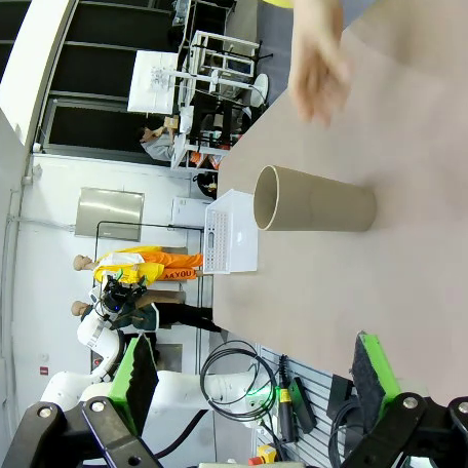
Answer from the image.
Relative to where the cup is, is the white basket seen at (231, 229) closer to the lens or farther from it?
Farther.
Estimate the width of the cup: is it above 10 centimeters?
No.
